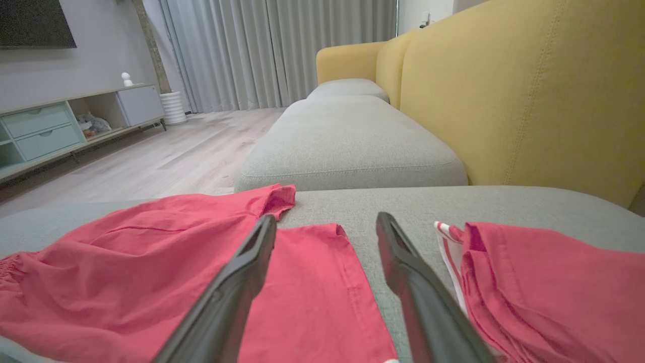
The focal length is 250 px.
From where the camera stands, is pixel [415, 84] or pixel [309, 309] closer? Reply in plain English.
Pixel [309, 309] is closer to the camera.
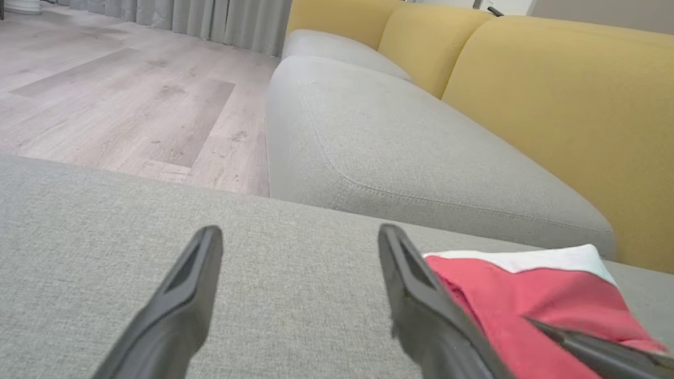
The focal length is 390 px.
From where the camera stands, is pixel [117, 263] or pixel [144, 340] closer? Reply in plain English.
Pixel [144, 340] is closer to the camera.
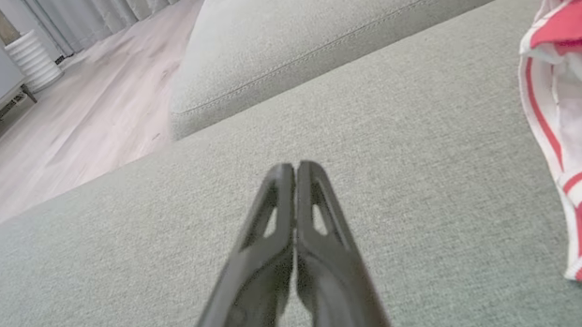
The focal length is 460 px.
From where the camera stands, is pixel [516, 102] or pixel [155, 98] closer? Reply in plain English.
Pixel [516, 102] is closer to the camera.
